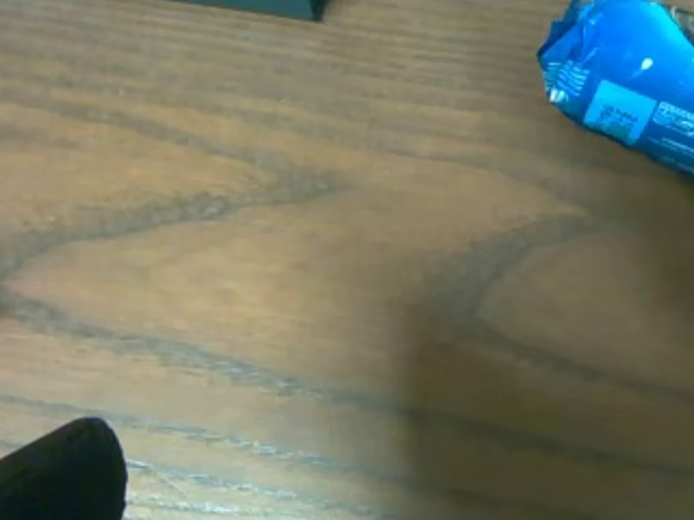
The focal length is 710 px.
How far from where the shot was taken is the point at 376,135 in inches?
8.97

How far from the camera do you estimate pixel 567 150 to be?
21.9cm

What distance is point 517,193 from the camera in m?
0.216

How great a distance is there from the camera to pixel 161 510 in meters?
0.200

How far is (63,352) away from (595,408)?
0.152 m

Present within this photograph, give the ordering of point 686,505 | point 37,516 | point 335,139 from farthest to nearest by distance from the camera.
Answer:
point 335,139 → point 686,505 → point 37,516

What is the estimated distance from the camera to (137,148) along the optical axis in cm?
23.5

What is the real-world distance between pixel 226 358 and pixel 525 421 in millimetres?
87

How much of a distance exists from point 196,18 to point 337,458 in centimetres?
15.5

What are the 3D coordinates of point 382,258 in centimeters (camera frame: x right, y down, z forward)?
(1.2, -0.1, 21.5)

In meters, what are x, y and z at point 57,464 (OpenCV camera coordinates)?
(-0.033, 0.023, 0.089)

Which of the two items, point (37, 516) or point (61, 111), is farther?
point (61, 111)

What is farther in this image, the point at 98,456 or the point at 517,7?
the point at 517,7

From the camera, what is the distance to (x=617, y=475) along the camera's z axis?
188 mm

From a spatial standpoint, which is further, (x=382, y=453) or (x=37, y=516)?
(x=382, y=453)

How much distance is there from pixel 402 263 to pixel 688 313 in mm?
87

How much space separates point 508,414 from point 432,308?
3.7 centimetres

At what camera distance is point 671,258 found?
204mm

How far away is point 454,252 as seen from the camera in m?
0.213

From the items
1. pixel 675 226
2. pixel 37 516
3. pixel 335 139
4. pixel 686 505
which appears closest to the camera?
pixel 37 516

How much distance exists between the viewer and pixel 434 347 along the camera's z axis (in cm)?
20.5

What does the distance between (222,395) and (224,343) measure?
1.5cm

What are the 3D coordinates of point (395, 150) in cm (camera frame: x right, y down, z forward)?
(1.6, -3.5, 22.5)
